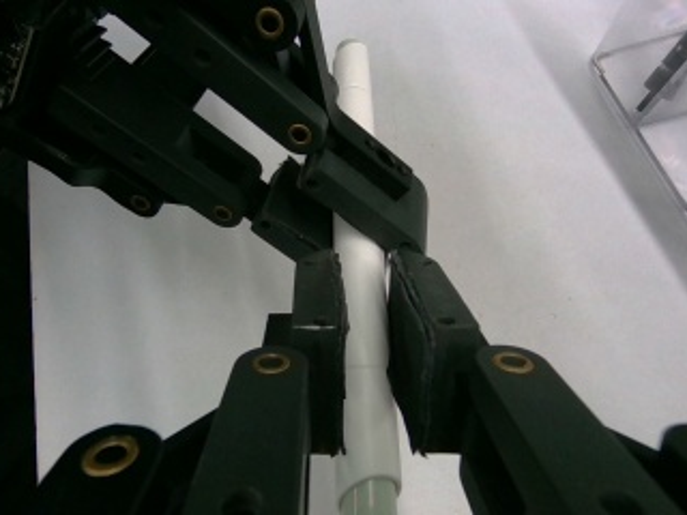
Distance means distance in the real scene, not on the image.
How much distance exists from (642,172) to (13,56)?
0.220 metres

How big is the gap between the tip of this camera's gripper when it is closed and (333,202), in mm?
20

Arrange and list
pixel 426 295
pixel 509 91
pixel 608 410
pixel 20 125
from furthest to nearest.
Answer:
pixel 509 91
pixel 608 410
pixel 20 125
pixel 426 295

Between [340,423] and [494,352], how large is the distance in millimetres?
27

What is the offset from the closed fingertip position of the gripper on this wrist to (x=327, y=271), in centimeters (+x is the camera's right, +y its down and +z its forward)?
(-0.7, -0.4, -2.2)

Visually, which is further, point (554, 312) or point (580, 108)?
point (580, 108)

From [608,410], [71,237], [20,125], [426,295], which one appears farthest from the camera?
[71,237]

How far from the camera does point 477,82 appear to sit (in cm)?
21.9

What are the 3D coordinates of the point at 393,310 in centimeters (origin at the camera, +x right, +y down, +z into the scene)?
(1.0, 1.0, 9.2)

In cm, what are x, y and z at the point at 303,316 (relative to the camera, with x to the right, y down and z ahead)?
(-0.6, 1.0, 7.5)

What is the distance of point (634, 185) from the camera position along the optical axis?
0.197m

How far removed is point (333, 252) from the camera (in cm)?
10.4

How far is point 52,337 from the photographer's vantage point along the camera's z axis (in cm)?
17.8

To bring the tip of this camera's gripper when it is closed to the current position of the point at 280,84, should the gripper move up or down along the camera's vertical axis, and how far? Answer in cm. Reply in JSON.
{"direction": "up", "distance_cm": 4.3}

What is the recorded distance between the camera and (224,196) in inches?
4.60

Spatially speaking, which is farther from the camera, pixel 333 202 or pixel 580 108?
pixel 580 108

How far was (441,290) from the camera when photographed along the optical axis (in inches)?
3.30

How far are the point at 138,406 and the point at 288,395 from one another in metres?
0.132

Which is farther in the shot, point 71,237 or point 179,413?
point 71,237

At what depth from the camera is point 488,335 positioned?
0.574ft

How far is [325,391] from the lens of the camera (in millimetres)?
74

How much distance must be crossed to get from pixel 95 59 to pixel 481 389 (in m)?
0.108

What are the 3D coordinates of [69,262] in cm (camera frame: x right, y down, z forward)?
(-11.5, 0.2, 19.0)

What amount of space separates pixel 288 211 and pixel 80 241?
121mm

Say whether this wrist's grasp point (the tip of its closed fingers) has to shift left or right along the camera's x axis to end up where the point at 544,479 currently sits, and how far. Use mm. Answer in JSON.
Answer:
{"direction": "right", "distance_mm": 18}

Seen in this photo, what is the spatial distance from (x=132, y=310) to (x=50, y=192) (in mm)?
74

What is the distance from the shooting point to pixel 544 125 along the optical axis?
0.209 metres
